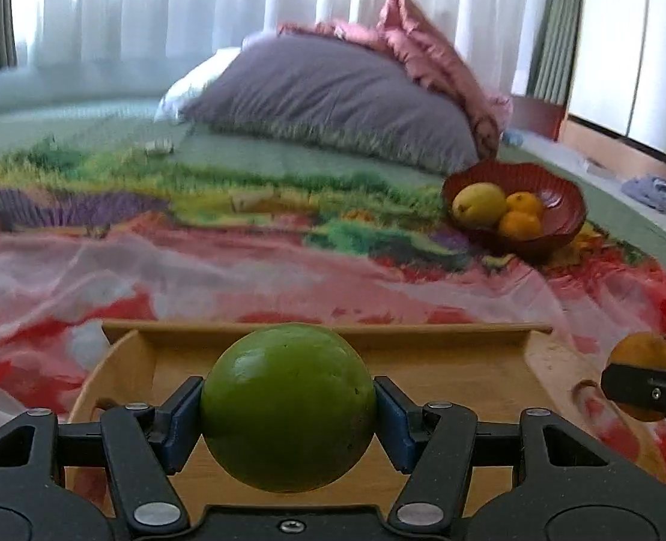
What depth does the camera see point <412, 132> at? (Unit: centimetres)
88.6 cm
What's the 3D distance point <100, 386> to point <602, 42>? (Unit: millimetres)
1814 mm
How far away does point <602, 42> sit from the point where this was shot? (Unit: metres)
1.288 m
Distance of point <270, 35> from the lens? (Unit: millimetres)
1023 mm
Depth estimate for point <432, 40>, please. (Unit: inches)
41.6 in
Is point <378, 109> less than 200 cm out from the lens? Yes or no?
yes
